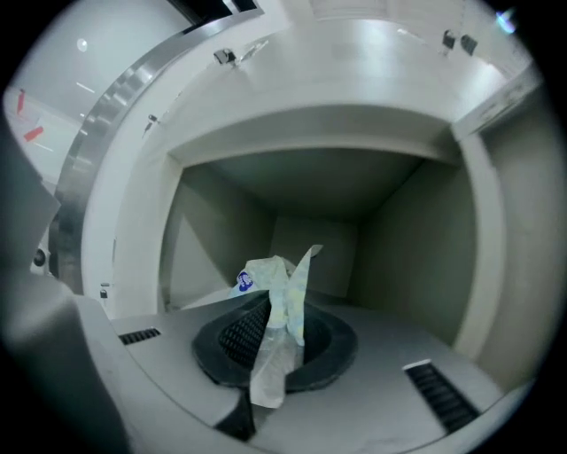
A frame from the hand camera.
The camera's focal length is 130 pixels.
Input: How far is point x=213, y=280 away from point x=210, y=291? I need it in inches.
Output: 1.0 in.
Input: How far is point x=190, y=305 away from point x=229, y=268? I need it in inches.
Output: 4.9 in.
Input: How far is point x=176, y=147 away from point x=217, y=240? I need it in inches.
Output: 7.4 in.
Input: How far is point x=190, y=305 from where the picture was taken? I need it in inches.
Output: 7.7 in.
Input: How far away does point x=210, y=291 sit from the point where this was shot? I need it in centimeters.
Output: 24.8 cm.
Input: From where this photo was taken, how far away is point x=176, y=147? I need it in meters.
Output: 0.112 m.
